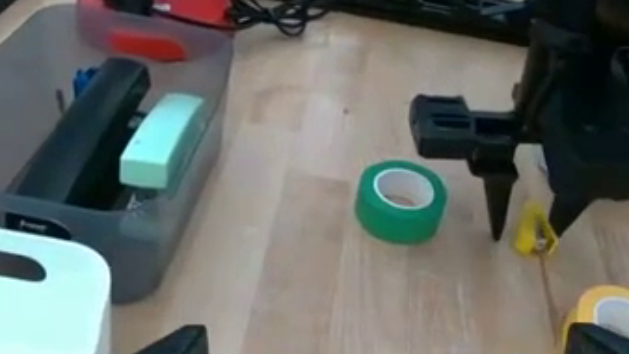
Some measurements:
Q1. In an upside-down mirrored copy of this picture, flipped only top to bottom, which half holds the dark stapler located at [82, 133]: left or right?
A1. left

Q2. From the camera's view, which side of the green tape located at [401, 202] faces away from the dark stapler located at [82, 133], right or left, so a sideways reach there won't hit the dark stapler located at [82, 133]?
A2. right

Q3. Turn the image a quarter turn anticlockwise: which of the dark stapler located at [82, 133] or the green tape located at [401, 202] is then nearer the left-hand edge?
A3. the dark stapler

